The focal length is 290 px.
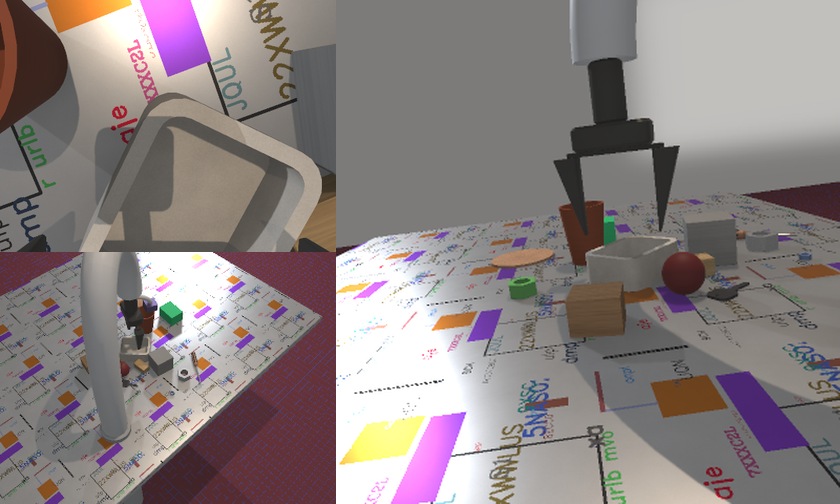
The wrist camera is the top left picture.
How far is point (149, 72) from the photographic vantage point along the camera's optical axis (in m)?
0.155

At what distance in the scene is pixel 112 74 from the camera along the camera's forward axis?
0.153m

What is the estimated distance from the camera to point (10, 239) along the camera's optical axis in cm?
16.5

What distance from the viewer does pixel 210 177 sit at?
6.46 inches

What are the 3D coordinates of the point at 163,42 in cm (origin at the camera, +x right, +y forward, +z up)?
(-0.3, 15.2, 4.4)

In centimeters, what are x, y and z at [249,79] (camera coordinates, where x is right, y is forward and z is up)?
(4.3, 15.9, 2.5)

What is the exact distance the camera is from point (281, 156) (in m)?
0.127

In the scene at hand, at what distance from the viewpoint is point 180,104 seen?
120 mm

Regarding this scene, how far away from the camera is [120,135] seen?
0.523ft

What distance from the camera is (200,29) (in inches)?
6.01

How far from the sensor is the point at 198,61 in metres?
0.156

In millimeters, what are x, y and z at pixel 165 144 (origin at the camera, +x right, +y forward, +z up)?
(-2, 159, -10)

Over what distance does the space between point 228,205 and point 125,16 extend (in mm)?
116
